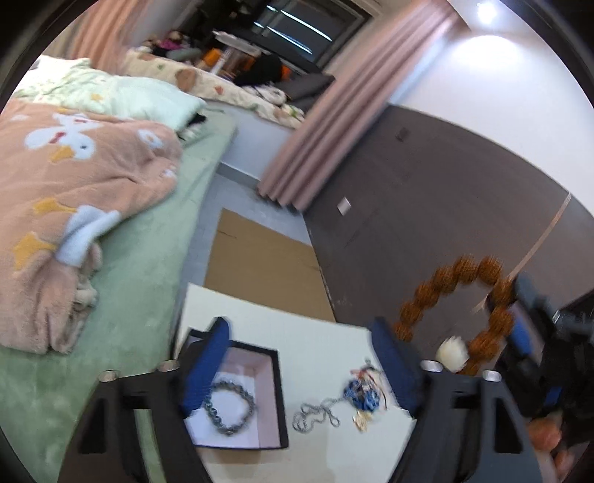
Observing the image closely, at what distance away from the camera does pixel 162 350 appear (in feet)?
0.711

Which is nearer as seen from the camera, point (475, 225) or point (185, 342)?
point (185, 342)

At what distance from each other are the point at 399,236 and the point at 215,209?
0.997m

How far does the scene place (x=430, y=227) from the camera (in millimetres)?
845

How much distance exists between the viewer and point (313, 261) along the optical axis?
4.789 feet

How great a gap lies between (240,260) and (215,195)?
545mm

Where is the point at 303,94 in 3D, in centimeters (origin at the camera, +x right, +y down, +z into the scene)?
(3.5, -125.5, 143.1)

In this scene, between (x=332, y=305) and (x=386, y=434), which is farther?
(x=332, y=305)

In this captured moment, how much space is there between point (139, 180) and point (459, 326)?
0.976 meters

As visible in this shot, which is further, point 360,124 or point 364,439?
point 360,124

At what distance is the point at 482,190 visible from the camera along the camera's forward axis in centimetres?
65.9

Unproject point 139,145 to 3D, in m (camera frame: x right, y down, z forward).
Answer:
(-0.324, -0.231, 0.340)

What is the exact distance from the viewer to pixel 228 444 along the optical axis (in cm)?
17.2

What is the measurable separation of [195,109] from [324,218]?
3.717ft

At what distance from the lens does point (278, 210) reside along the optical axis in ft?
5.543

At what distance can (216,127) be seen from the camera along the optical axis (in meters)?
0.909

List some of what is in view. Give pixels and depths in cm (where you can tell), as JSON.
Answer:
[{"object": "silver chain bracelet", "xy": [230, 409]}, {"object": "white bead", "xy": [451, 353]}, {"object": "peach blanket", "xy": [74, 178]}, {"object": "open black box", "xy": [275, 390], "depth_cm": 20.9}, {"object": "blue pendant", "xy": [356, 398], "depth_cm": 30.8}, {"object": "pink curtain", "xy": [334, 112], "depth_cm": 124.9}]

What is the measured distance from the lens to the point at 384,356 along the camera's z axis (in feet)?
0.287
